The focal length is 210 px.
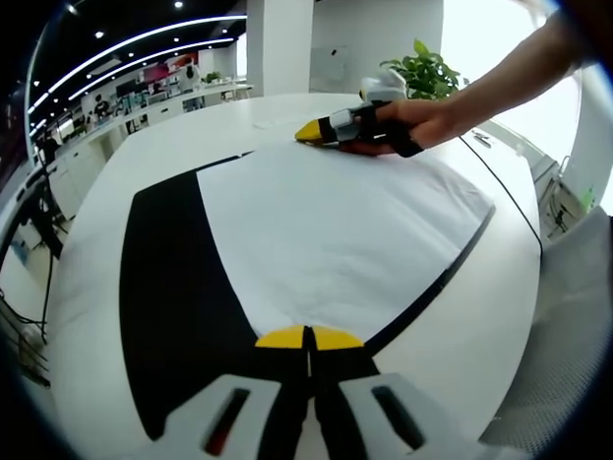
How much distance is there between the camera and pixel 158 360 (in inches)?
3.66

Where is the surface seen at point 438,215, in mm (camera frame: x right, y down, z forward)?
(148, -17, 199)

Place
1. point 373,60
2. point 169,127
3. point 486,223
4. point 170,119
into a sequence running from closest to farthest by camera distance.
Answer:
point 486,223 < point 169,127 < point 170,119 < point 373,60

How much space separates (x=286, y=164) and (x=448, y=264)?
0.229 metres

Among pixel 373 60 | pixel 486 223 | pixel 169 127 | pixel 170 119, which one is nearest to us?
pixel 486 223

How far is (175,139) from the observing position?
418mm

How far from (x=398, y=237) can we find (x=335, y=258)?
64 millimetres

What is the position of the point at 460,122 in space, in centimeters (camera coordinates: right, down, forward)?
(19.8, -13.8, 18.4)

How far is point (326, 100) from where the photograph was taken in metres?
0.765

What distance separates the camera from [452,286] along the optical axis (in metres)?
0.143

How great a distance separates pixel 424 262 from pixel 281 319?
124 mm

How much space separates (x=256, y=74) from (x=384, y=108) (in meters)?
2.868

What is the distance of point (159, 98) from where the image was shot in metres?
2.514

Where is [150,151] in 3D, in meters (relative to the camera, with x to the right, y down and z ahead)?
(-0.388, -0.195, 0.378)

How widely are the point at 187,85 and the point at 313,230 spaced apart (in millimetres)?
4539

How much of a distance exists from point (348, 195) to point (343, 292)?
11.6 centimetres

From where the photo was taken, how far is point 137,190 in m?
0.243

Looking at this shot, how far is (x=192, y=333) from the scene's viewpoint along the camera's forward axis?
0.368ft

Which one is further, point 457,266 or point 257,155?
point 257,155

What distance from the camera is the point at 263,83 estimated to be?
2171 millimetres

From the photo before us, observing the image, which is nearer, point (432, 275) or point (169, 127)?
point (432, 275)

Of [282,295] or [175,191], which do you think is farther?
[175,191]

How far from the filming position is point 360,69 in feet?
7.288
